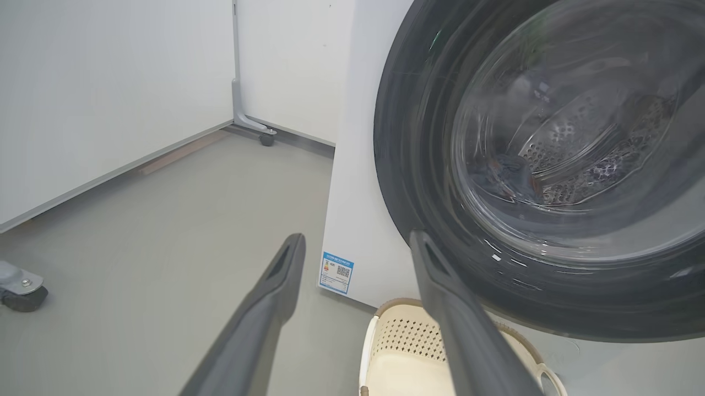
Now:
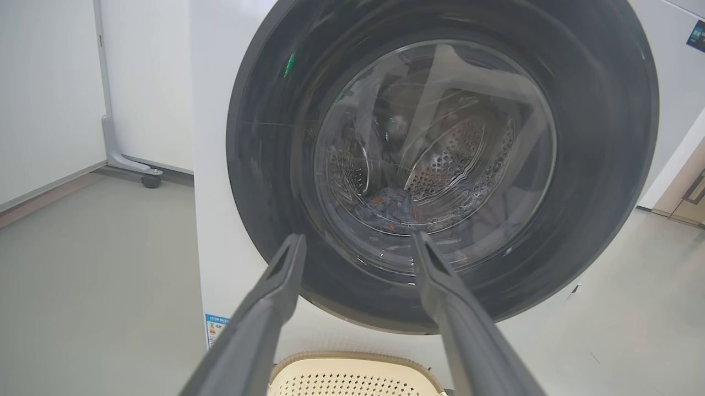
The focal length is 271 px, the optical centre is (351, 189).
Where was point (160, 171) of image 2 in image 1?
[274, 131]
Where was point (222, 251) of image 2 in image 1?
[350, 196]
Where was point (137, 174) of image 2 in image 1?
[256, 133]
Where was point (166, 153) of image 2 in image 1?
[279, 115]
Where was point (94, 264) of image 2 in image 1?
[229, 202]
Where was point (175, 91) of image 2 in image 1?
[293, 57]
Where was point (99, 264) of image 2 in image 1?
[233, 202]
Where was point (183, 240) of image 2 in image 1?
[294, 191]
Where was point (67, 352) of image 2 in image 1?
[213, 265]
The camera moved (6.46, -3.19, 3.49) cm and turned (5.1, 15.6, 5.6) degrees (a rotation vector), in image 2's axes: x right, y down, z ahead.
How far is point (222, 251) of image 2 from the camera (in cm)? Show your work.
Same point in image 1: (350, 196)
Lens distortion: small
Without the rotation = (350, 196) rotated by (-5.1, -15.6, -5.6) degrees = (276, 225)
Disparity in x = 276 − 222 = 54 px
Pixels from centre = 276 − 351 = -75 px
Depth = (focal length × move right − pixels from centre × move ahead) ÷ disparity = (271 × 6.46 − (-75) × 3.49) ÷ 54 = (1750.66 − (-261.75)) ÷ 54 = 2012.41 ÷ 54 = 37.3 cm
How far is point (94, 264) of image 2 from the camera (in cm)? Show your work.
Same point in image 1: (229, 202)
Lens distortion: too large to triangulate
Depth ≈ 58.4 cm
